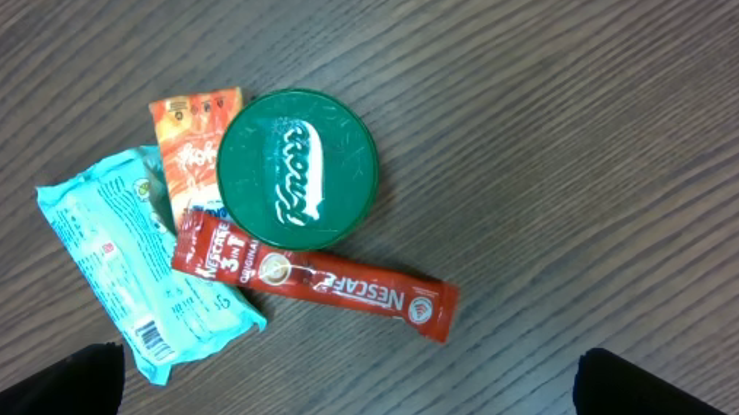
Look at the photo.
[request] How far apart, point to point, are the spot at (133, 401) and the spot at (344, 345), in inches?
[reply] 5.3 inches
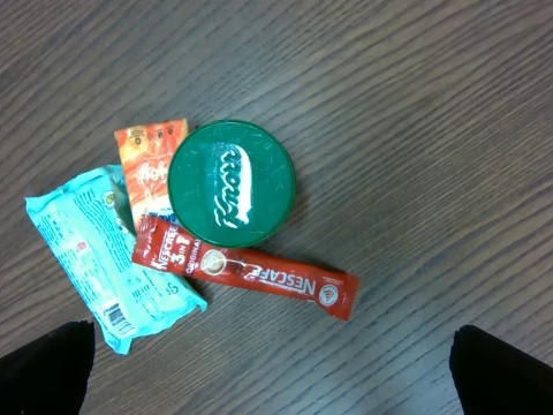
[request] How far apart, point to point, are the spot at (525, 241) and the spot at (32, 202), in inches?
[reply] 13.8 inches
